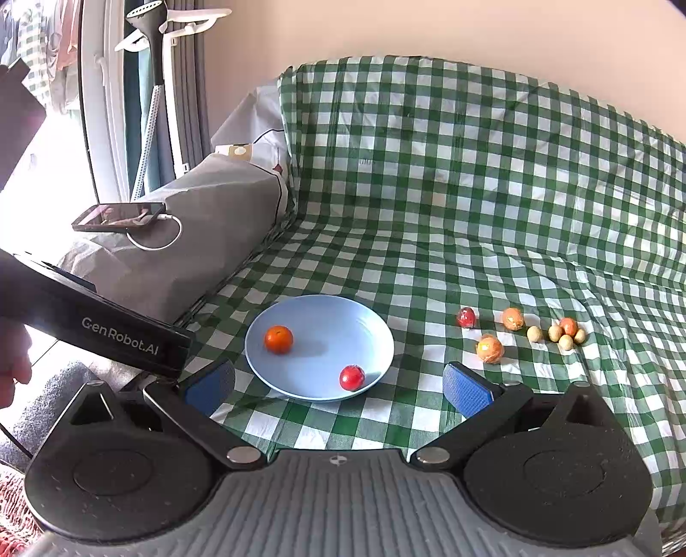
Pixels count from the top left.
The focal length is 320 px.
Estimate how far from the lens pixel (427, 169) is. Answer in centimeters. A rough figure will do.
69 cm

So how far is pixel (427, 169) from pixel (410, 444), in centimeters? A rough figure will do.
60 cm

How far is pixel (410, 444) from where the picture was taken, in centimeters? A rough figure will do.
32 cm

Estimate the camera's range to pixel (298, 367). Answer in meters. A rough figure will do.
0.41 m

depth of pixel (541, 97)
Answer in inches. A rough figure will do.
22 in

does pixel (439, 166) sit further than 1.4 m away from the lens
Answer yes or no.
No

